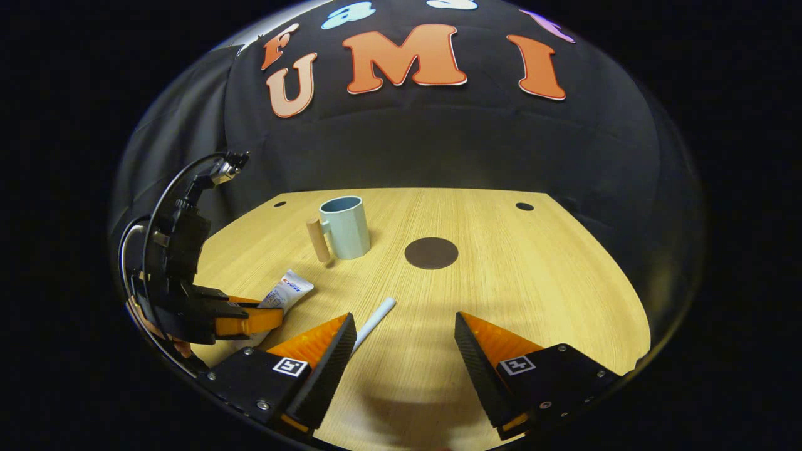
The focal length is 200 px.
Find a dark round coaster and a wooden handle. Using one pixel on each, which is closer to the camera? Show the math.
Dark round coaster: pixel (430, 252), depth ≈ 33.8 cm
Wooden handle: pixel (313, 224), depth ≈ 27.6 cm
Depths: 27.6 < 33.8
Closer: wooden handle
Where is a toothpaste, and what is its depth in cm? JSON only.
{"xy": [293, 287], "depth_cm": 24.7}
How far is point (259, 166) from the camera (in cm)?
79.1
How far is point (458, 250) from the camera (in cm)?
33.5
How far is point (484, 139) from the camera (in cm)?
49.0
